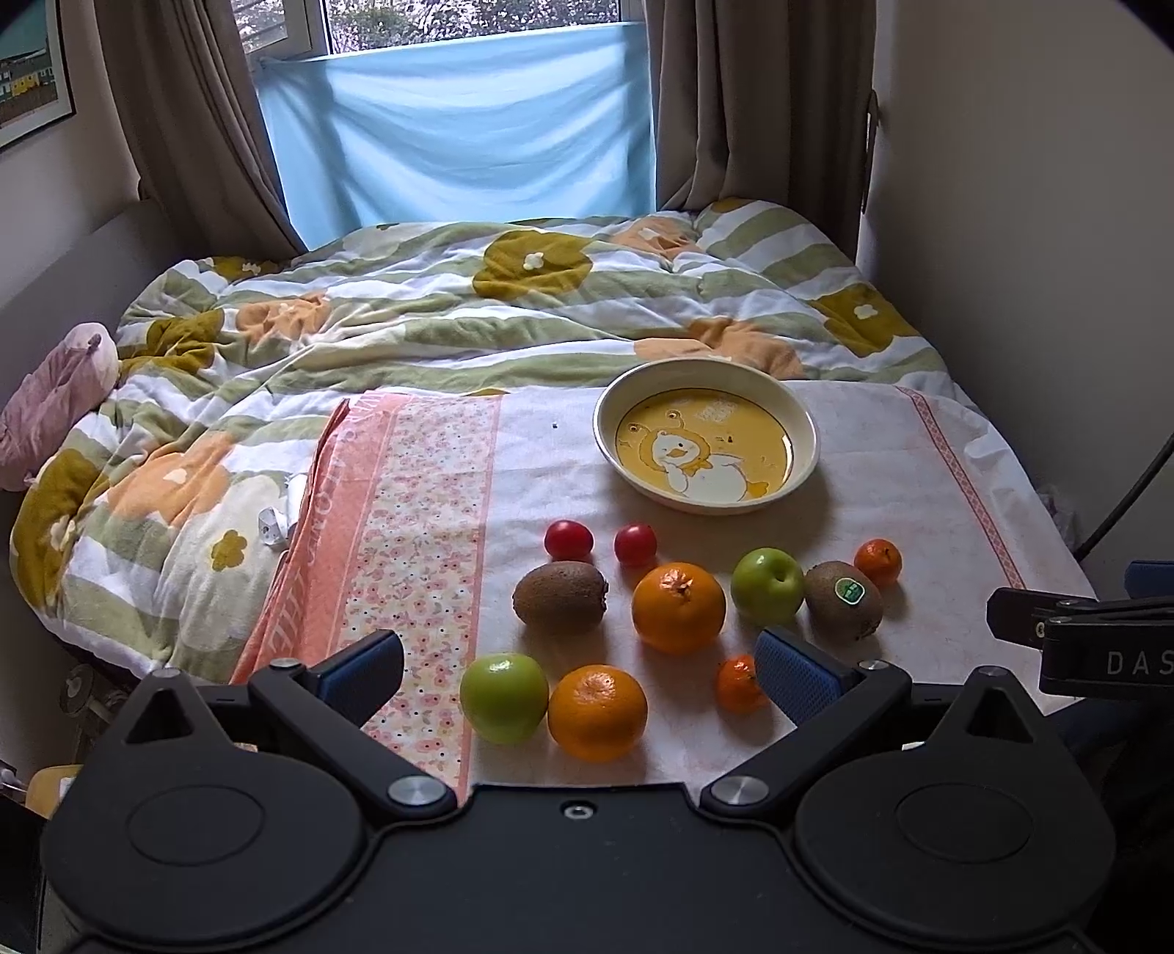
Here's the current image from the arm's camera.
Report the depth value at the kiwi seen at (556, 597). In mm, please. It's roughly 350 mm from the lens.
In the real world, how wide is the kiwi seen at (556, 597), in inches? Somewhere near 2.4 in.
